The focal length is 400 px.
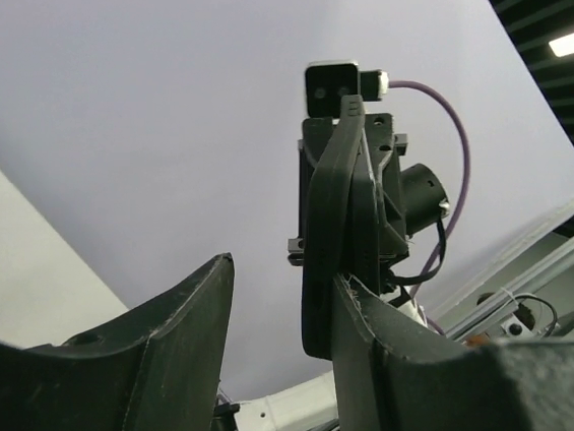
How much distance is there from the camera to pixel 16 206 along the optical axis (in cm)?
68.4

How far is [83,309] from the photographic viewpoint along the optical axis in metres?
0.656

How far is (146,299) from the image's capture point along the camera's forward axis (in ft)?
2.701

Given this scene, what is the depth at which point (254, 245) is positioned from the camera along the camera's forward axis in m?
0.822

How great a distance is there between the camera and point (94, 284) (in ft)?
2.385

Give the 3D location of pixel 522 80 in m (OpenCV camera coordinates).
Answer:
(0.483, -0.276, 0.809)

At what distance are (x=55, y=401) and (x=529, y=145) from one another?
973 millimetres

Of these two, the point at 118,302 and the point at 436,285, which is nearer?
the point at 118,302

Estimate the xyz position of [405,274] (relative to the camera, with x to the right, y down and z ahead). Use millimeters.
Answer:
(259, 129, 866)

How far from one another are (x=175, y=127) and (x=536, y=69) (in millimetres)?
2754

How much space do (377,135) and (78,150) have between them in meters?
0.678

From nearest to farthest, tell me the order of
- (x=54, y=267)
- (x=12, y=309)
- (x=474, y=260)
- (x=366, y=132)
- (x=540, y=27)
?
(x=366, y=132) → (x=12, y=309) → (x=54, y=267) → (x=474, y=260) → (x=540, y=27)

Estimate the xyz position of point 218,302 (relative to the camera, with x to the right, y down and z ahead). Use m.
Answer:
(-0.020, 0.026, 0.120)

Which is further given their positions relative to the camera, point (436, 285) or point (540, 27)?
point (540, 27)

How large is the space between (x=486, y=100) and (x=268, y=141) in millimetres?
453

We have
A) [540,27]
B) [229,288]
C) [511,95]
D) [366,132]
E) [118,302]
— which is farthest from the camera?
[540,27]

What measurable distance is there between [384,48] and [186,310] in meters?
0.792

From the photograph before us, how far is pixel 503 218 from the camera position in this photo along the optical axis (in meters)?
0.864

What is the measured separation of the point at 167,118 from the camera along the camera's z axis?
2.502 feet

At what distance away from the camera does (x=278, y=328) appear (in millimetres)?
861

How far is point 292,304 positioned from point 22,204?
1.780ft

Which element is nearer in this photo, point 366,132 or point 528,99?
point 366,132

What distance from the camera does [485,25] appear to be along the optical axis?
30.80 inches
